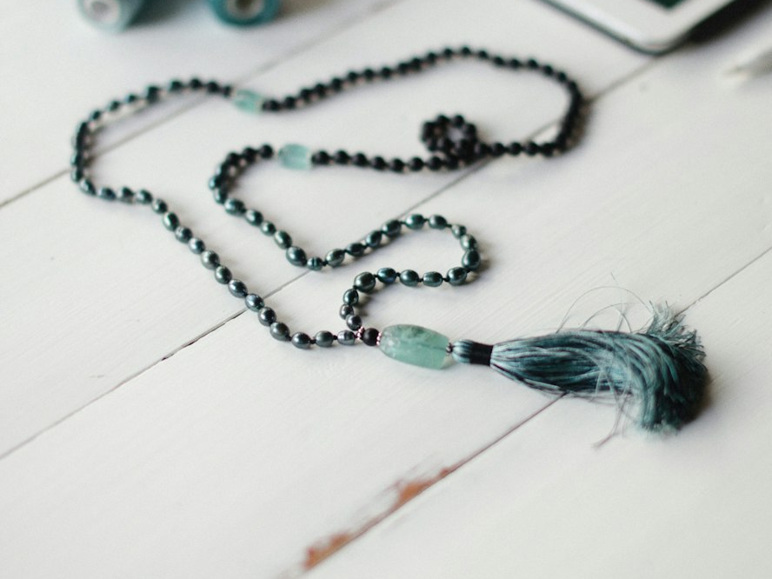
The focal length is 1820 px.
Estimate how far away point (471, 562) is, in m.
0.470
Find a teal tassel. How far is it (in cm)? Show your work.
Pixel: (611, 367)
Opposite edges: (452, 349), (705, 377)
Apparent span = sqrt((705 - 452)^2 + (377 - 349)^2) = 255 px
Actual span: about 7.0 cm
Distance = focal length * actual span / apparent span = 1820 * 7.0 / 255 = 50.0 cm
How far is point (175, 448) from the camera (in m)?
0.494
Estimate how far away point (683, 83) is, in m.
0.587
